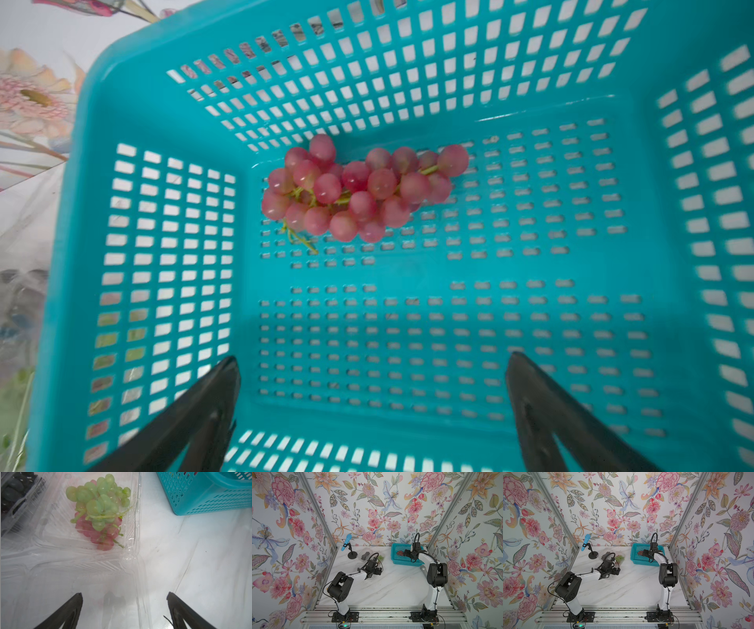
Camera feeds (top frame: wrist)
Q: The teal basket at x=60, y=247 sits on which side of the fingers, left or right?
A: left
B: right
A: A
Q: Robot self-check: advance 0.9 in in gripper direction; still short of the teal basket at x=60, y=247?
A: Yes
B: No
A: A
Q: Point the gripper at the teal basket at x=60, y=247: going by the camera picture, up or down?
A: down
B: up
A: B
